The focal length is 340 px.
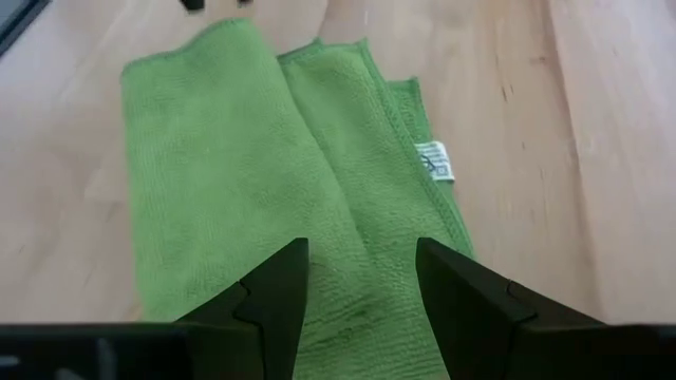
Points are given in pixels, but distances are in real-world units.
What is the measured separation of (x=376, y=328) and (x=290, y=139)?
85 millimetres

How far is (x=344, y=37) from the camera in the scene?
0.677 ft

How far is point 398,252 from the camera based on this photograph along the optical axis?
0.439ft

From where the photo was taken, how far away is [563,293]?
0.435ft

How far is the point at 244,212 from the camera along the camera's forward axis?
14.1 cm

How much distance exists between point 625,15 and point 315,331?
25.3 centimetres

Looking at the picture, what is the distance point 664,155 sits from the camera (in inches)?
6.23

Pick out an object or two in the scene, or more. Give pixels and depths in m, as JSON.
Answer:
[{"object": "folded green towel", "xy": [285, 181], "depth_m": 0.143}, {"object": "small white label", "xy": [435, 164], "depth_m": 0.156}]

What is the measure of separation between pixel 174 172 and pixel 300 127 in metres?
0.060

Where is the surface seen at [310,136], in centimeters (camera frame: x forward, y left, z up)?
(15.4, 1.1, 2.5)

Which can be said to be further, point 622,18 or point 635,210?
point 622,18

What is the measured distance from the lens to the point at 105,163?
0.566 feet

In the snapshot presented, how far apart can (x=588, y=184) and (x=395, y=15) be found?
14.5cm

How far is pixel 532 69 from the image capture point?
18.7 centimetres

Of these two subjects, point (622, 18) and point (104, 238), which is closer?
point (104, 238)

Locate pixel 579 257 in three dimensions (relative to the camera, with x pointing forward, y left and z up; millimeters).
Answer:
(139, -100, -27)

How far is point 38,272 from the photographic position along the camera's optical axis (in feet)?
0.484

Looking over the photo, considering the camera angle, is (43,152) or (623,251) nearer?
(623,251)
